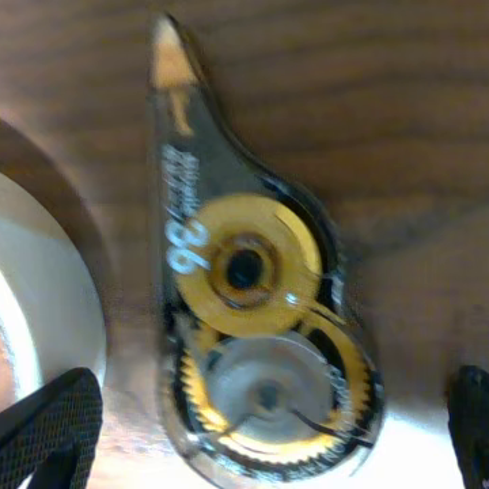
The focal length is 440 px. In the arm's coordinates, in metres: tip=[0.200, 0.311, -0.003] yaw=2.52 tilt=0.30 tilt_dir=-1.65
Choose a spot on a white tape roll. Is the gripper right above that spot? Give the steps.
White tape roll: at (8, 245)
Spot straight below the gripper: (271, 404)
Gap right in the picture ≈ -0.052 m
Gap up in the picture ≈ 0.034 m
Picture right, in the arm's axes = (cos(yaw), sin(yaw)) = (cos(2.52), sin(2.52)) = (-0.813, 0.582)
Picture up, in the arm's axes = (-sin(yaw), cos(yaw)) = (-0.582, -0.813)
Move = gap right · picture right + gap up · picture up = -0.052 · (-0.813, 0.582) + 0.034 · (-0.582, -0.813) = (0.022, -0.058) m
Goal = tip + move = (0.200, 0.311) + (0.022, -0.058) = (0.222, 0.253) m
Distance to move = √(0.022² + (-0.058)²) = 0.062 m
Lined up (within 0.02 m)? 0.062 ≥ 0.02, so no
